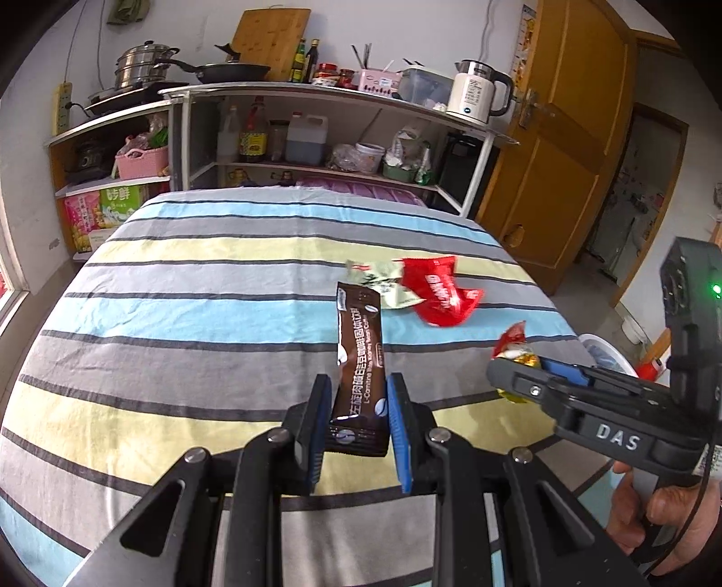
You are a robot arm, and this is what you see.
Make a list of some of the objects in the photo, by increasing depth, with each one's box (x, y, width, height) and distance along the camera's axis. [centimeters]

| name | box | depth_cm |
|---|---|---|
| red snack packet | [401, 256, 82, 70] | 25.7 |
| light green snack packet | [346, 261, 77, 48] | 26.6 |
| clear plastic storage box | [398, 65, 56, 44] | 78.0 |
| white plastic jug | [287, 112, 41, 32] | 91.9 |

